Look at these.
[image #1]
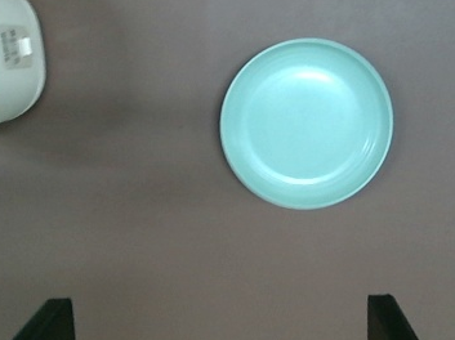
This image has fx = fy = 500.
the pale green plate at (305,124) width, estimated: 20.2 centimetres
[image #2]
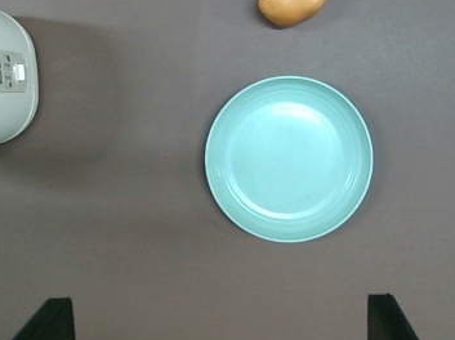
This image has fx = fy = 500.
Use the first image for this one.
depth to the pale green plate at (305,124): 59.1 centimetres
